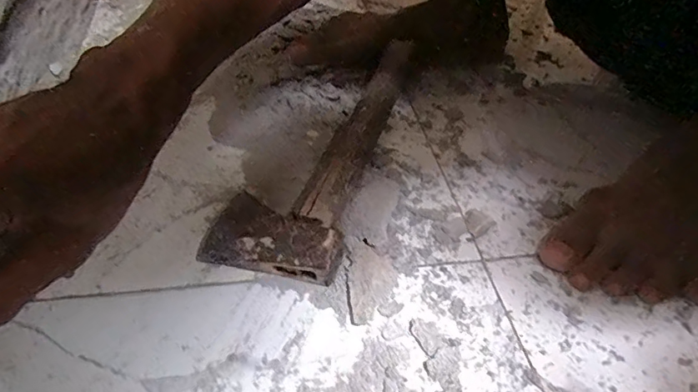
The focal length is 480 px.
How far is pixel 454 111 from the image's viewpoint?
489 millimetres

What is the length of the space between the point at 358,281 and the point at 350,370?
6.0 centimetres

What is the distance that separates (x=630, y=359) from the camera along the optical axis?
0.322 meters

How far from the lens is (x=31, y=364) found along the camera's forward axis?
27.8 centimetres

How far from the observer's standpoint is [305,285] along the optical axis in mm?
333

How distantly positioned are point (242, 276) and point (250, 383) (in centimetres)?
7.4

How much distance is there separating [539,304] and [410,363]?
105 mm

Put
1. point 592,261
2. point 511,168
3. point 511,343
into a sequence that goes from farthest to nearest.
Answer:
1. point 511,168
2. point 592,261
3. point 511,343

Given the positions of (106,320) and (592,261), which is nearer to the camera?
(106,320)

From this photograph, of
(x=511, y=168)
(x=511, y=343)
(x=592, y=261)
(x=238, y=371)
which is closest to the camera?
(x=238, y=371)

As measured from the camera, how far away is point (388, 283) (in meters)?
0.337

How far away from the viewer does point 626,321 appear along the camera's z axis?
0.341 metres

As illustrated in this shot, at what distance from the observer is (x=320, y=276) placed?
1.066ft

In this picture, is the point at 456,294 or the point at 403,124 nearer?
the point at 456,294

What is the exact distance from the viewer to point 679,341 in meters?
0.335

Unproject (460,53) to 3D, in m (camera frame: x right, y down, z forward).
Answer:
(0.118, -0.151, 0.517)

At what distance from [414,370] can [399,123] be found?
24.0cm

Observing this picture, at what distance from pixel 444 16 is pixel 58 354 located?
0.449 m

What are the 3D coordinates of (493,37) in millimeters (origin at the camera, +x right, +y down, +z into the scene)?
(156, -172, 534)

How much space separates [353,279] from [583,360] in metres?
0.153

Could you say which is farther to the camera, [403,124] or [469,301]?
[403,124]

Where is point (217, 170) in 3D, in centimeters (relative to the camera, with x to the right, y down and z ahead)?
(-11.2, -2.2, 40.3)

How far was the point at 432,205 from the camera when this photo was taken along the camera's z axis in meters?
0.398
